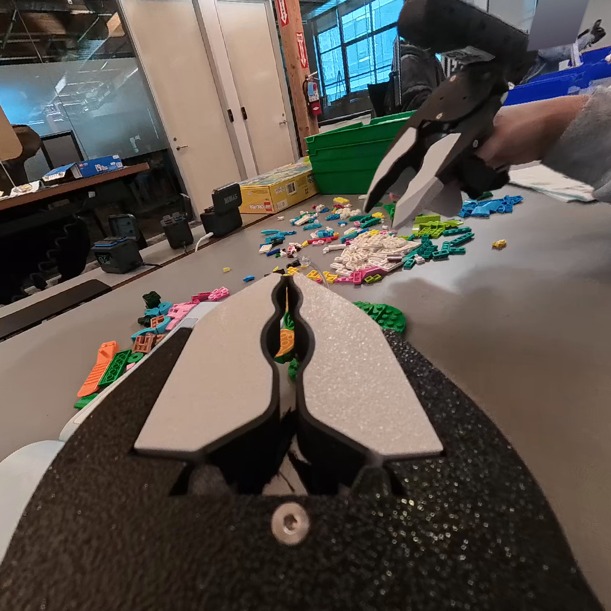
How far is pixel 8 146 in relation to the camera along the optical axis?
4.028ft

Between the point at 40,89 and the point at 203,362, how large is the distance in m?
4.292

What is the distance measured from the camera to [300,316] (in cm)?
10.1

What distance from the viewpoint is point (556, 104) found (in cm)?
29.0

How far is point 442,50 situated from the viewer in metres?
0.272

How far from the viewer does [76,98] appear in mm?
3072

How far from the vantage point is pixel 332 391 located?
0.253ft

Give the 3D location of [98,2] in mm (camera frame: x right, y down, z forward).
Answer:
(-2072, -3024, 3030)

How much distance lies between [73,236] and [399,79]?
5.683 ft

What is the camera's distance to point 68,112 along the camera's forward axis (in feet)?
9.994

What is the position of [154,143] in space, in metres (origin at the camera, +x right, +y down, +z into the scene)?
(-1.824, -1.939, 3.706)

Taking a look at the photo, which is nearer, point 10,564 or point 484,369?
point 10,564

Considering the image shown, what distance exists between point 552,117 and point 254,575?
0.384 metres

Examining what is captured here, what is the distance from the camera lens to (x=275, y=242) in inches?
20.31

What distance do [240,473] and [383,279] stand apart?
301 millimetres

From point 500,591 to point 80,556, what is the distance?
0.191 ft

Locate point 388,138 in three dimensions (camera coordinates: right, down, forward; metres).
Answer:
(0.147, -0.302, 0.586)

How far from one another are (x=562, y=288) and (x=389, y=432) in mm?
286

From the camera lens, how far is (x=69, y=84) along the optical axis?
300.8cm
